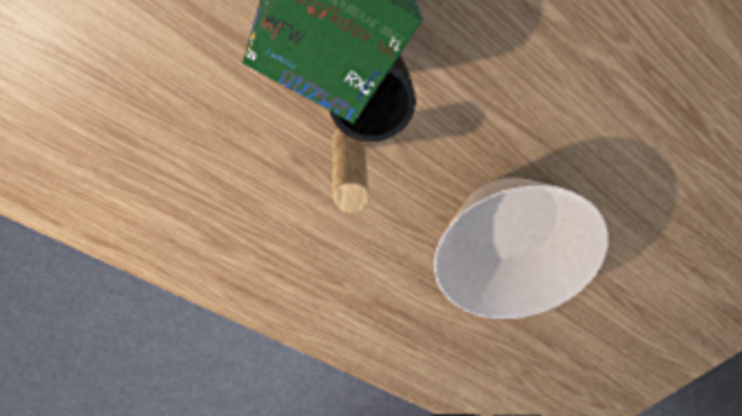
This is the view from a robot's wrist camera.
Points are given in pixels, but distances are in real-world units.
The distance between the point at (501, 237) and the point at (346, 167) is 18.4 centimeters.
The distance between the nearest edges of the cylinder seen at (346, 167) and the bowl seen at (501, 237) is 7.6 centimeters.
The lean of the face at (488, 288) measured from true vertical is 28°.
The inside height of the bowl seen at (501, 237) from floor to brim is 4.8 centimeters.
